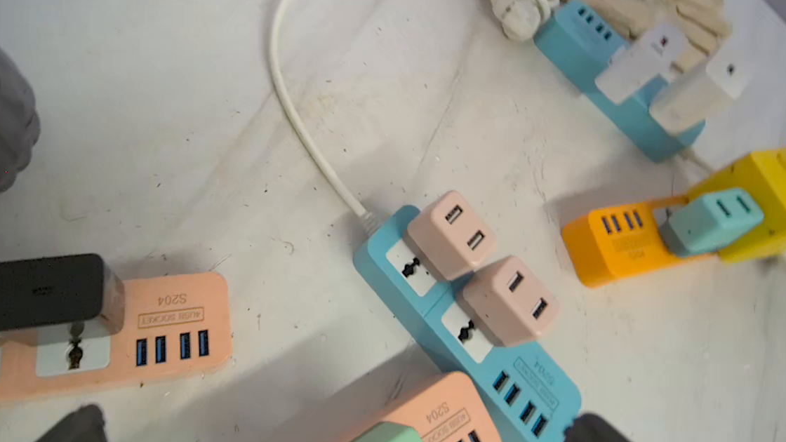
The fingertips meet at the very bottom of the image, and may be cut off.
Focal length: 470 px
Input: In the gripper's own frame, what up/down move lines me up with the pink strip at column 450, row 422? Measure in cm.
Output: 15.2 cm down.
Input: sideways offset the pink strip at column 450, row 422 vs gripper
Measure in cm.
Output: 6.3 cm to the right.
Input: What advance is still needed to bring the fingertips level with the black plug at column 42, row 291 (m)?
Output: 0.098 m.
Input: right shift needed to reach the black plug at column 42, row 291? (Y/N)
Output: N.
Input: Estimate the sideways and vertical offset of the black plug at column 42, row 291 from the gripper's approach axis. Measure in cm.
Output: 12.8 cm to the left, then 4.6 cm down.
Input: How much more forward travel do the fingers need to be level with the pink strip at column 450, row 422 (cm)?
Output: 11.8 cm.
